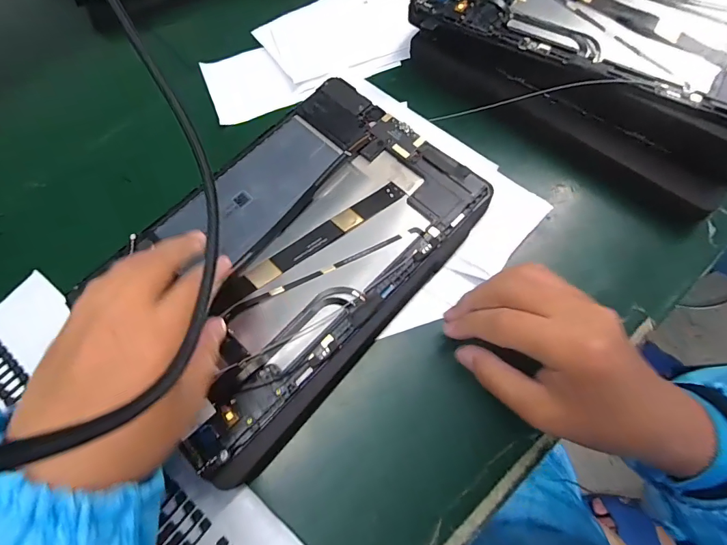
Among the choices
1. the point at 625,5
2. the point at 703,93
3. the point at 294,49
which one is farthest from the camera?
the point at 294,49

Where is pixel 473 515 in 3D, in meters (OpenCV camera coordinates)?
(0.061, 0.135, 0.225)

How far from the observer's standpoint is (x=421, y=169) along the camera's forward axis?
274mm

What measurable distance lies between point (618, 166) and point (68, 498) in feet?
1.119

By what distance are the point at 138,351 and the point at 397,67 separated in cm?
29.4

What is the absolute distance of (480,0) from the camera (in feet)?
0.947

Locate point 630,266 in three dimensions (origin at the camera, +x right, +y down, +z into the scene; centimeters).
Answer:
(17.7, -0.4, 26.9)

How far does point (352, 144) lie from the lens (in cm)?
28.3

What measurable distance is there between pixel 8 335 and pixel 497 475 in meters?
0.332

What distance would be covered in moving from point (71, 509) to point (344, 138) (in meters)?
0.244

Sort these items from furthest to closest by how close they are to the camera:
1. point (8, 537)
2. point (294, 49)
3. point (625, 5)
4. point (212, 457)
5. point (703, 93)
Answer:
point (294, 49) > point (625, 5) > point (703, 93) > point (212, 457) > point (8, 537)

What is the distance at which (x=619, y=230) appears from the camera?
0.900 feet

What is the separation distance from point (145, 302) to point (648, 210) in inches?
12.06

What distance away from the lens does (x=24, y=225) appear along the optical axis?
1.002ft

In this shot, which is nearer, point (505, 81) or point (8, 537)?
point (8, 537)

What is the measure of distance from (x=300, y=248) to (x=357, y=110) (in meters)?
0.112

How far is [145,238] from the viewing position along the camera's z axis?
0.882 ft

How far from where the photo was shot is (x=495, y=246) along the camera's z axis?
10.80 inches

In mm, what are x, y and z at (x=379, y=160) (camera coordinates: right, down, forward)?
(11, -77, 280)

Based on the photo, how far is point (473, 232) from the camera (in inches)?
11.08

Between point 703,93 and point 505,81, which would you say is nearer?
point 703,93

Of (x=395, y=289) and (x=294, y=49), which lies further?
(x=294, y=49)

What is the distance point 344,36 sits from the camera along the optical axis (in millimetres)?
349
